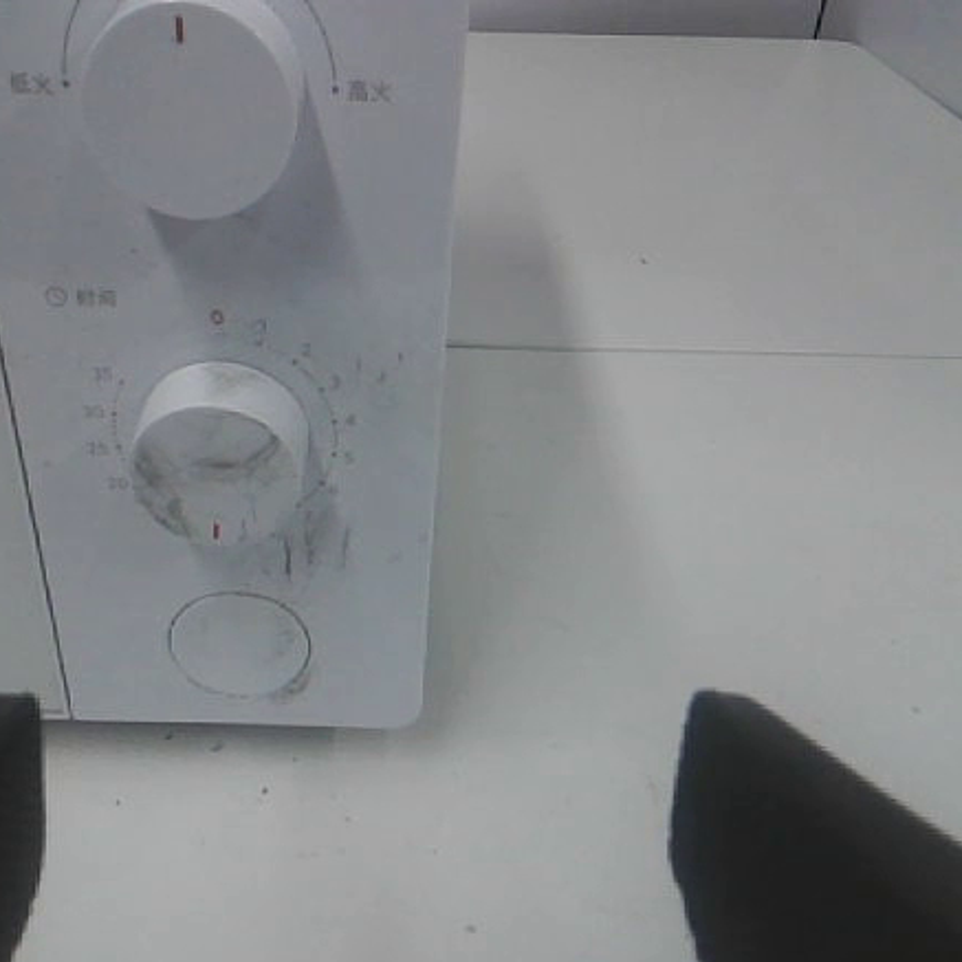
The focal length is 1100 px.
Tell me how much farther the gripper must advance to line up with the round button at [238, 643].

0.144 meters.

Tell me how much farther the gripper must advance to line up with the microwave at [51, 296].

0.124 meters.

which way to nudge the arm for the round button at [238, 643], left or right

Left.

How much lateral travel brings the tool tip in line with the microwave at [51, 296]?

0.061 meters left.

